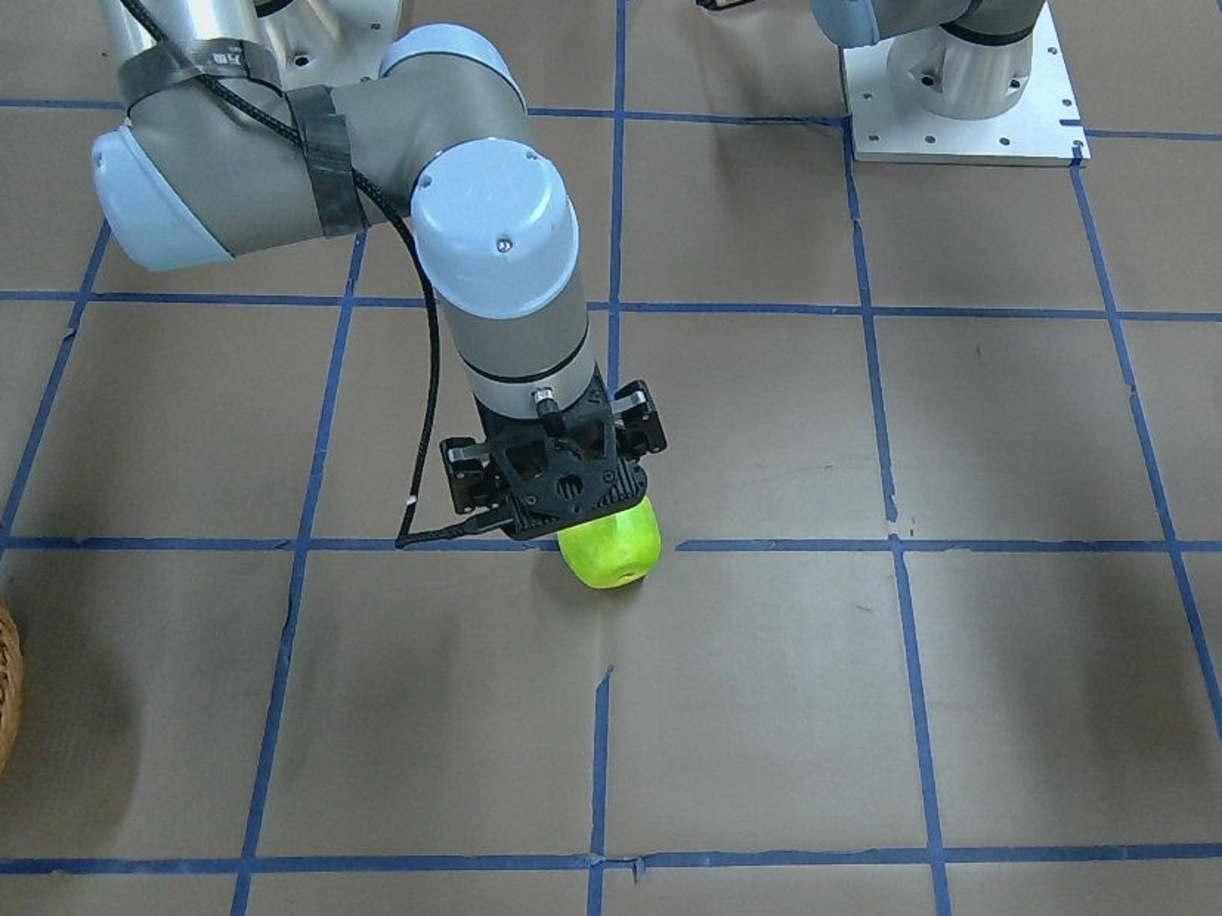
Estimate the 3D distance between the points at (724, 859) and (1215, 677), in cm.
41.7
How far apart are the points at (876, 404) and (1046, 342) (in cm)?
18.4
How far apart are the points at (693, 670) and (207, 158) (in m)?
0.504
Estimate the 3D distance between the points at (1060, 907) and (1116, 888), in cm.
4.4
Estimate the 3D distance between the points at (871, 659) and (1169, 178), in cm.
63.1
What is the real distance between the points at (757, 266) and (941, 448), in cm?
25.0
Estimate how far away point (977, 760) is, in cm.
78.1
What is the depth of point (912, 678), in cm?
80.9
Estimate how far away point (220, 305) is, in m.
0.949
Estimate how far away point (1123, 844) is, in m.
0.755
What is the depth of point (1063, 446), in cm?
91.5
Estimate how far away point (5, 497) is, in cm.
84.7
